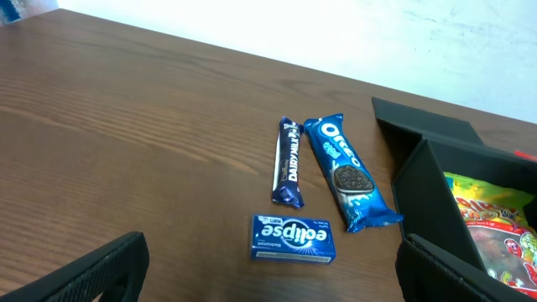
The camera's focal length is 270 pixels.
the blue Eclipse box measured width (centimeters) = 4.0
the blue Oreo packet @ (x=366, y=213) camera depth (centimeters) = 27.0
approx. length of the blue Eclipse box (centimeters) = 7.5
distance camera to the blue Eclipse box (centimeters) = 24.5
